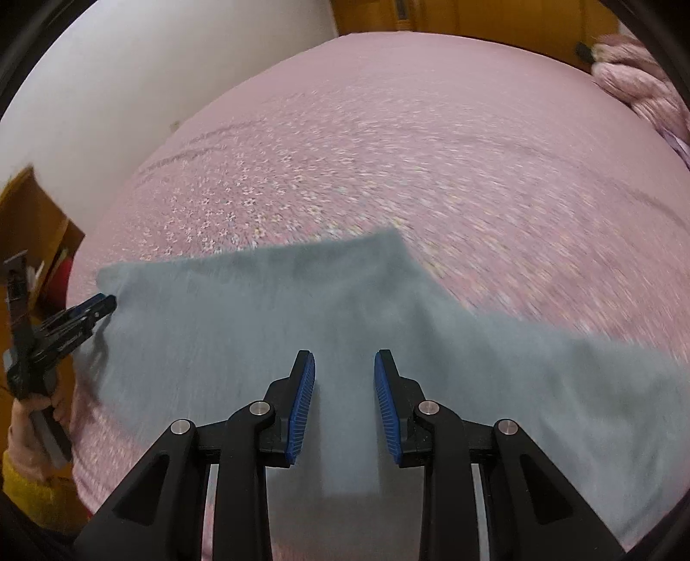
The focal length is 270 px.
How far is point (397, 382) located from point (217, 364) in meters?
0.095

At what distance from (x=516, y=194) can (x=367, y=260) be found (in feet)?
0.325

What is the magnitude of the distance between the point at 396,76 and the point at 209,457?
0.409 m

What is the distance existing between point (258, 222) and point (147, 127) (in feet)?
4.645

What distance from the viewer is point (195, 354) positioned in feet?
0.434

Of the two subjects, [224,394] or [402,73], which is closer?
[224,394]

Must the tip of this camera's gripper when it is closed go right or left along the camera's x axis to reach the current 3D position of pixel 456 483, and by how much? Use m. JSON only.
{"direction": "right", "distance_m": 0.026}

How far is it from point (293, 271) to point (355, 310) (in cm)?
4.2

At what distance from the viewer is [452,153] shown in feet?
0.505

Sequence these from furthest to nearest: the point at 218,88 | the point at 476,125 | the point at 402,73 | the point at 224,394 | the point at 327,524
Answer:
the point at 218,88
the point at 402,73
the point at 476,125
the point at 224,394
the point at 327,524

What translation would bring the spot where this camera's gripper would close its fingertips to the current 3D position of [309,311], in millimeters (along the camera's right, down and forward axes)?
(-19, -28, 2)

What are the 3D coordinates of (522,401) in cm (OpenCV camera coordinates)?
(7.7, 4.6, 9.1)

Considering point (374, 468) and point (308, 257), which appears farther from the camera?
point (308, 257)

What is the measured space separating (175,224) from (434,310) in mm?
207

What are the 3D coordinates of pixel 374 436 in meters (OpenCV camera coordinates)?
(0.012, 0.059, 0.101)

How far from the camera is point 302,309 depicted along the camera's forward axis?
0.133m

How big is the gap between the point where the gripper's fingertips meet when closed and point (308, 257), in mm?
62

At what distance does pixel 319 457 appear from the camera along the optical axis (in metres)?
0.100

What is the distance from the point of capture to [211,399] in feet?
0.392

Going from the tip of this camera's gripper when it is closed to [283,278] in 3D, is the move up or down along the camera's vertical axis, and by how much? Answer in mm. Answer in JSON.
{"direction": "up", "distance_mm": 45}

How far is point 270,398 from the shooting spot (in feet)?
0.274

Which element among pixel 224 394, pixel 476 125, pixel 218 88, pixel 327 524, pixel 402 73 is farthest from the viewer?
pixel 218 88

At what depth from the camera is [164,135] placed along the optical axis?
0.971 metres

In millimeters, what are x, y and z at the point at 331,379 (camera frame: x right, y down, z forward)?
(-6, 38, 115)

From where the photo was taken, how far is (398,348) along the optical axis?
115 mm

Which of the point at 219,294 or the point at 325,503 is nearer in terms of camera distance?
the point at 325,503

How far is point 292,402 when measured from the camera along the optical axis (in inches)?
3.18
